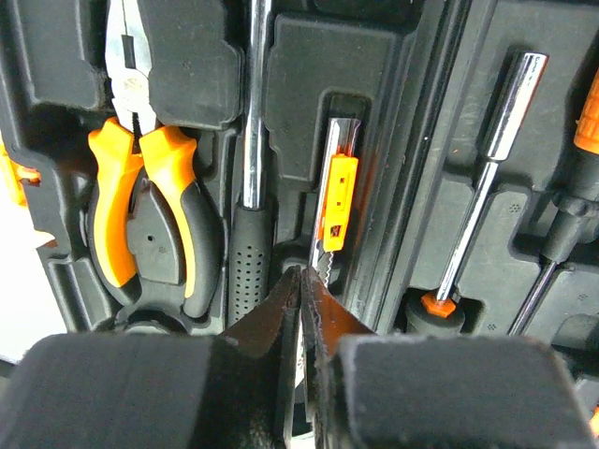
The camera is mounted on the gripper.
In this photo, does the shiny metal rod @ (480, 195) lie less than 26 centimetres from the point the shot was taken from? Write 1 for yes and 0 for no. 1
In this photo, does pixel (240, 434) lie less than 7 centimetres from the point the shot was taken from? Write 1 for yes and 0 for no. 1
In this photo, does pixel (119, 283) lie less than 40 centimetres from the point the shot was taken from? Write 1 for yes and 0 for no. 1
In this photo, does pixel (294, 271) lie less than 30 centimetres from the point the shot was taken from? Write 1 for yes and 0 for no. 1
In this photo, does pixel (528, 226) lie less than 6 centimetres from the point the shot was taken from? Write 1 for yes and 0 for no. 0
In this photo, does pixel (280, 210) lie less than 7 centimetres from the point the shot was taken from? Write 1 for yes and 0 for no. 0
